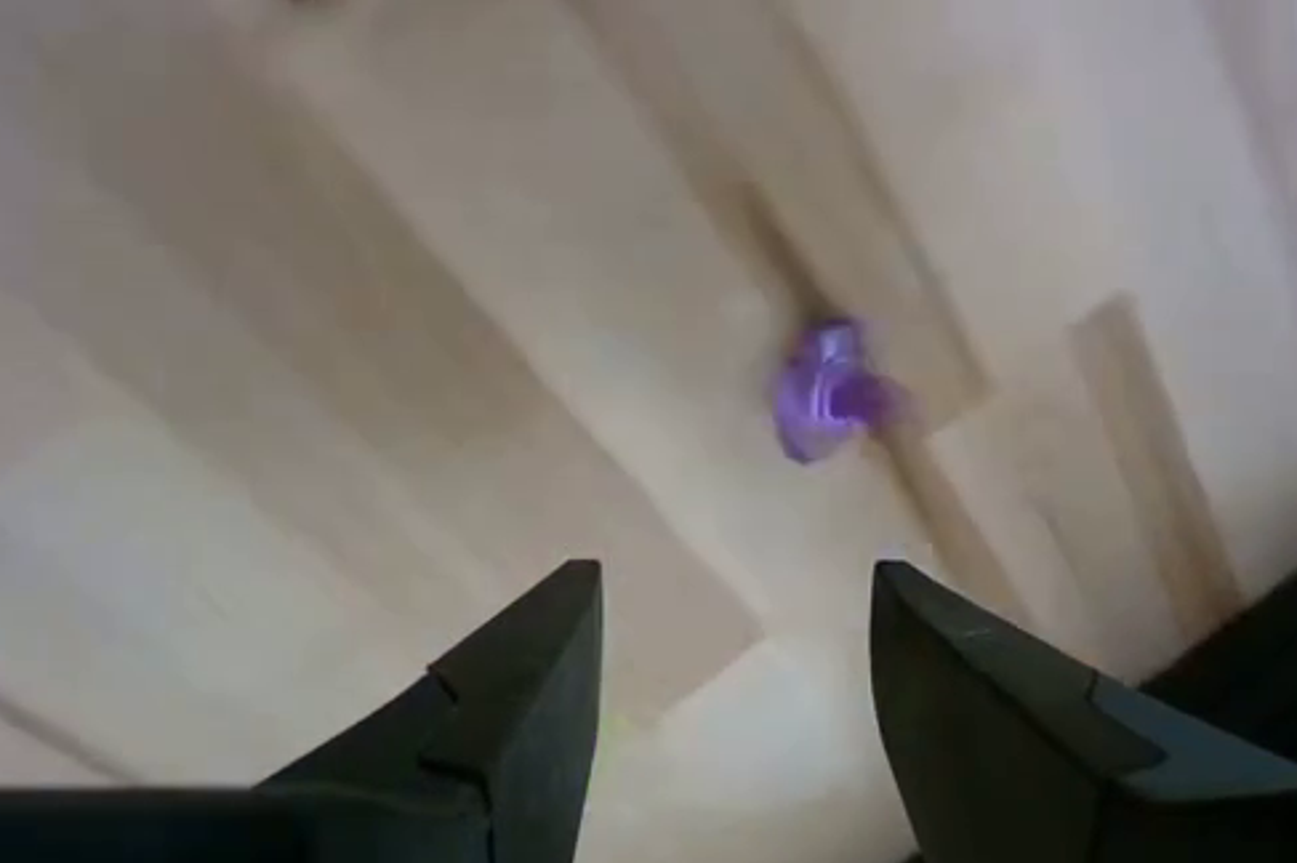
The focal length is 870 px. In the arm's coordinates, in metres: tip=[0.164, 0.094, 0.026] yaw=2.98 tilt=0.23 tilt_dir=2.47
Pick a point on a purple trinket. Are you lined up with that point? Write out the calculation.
Purple trinket: pixel (824, 398)
Where the gripper would land: (688, 474)
Gap right in the image ≈ 0.024 m
Gap up in the image ≈ 0.011 m
Image right, in the arm's axes = (cos(yaw), sin(yaw)) = (cos(2.98), sin(2.98)) = (-0.987, 0.161)
Image up, in the arm's axes = (-sin(yaw), cos(yaw)) = (-0.161, -0.987)
Move = gap right × image right + gap up × image up = 0.024 × (-0.987, 0.161) + 0.011 × (-0.161, -0.987) = (-0.025, -0.007) m
New position = tip + move = (0.164, 0.094) + (-0.025, -0.007) = (0.139, 0.087) m
Distance to move = √((-0.025)² + (-0.007)²) = 0.026 m
Lined up (within 0.02 m)? 0.026 ≥ 0.02, so no
